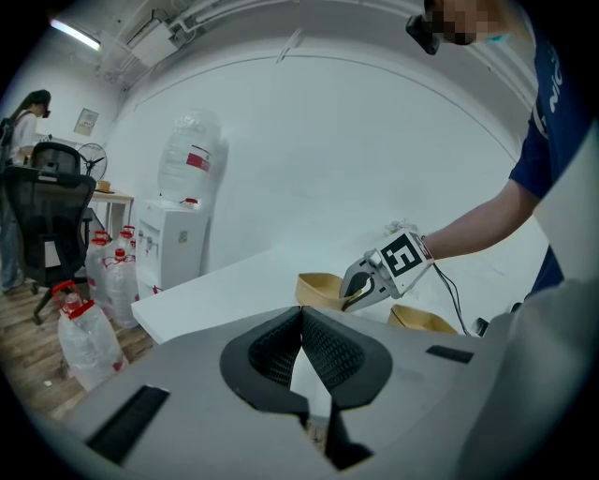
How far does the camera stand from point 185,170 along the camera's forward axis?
54.6cm

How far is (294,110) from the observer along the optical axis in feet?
2.14

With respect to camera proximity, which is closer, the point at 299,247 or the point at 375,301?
the point at 375,301

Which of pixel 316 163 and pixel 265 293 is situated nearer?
pixel 265 293

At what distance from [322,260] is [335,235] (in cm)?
13.5

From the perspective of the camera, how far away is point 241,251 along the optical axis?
74.4 centimetres

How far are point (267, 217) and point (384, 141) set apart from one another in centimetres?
74.7

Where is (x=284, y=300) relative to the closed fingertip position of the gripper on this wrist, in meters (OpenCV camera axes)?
(-0.044, 0.085, 0.191)

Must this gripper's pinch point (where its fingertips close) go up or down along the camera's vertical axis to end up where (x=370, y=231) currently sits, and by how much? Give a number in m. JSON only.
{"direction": "up", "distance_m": 0.091}

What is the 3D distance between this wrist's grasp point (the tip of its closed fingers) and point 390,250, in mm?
168

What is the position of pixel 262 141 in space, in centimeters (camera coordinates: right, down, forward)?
(-21.2, -55.0, 69.0)

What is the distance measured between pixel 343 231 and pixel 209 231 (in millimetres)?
768

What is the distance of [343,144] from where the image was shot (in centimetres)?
63.1

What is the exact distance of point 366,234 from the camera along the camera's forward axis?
645mm

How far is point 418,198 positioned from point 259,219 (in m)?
0.84

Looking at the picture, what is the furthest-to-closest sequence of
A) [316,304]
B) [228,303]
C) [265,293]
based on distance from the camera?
[265,293] → [316,304] → [228,303]

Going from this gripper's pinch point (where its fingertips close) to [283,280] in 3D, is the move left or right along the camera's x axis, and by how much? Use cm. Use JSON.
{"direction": "left", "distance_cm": 5.8}

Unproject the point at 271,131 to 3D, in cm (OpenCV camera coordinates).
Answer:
(-16.0, -60.5, 67.9)

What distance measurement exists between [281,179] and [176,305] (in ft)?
2.19

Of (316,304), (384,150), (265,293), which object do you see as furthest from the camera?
(384,150)

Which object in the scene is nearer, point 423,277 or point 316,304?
point 316,304

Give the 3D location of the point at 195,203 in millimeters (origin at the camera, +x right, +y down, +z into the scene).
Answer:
(-594, -198, 681)

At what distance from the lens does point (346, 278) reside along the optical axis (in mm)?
283

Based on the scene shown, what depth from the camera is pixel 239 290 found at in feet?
0.93

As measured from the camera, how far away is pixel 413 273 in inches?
6.73

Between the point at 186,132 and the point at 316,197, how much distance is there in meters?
0.73

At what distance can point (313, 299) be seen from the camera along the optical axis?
0.26 meters
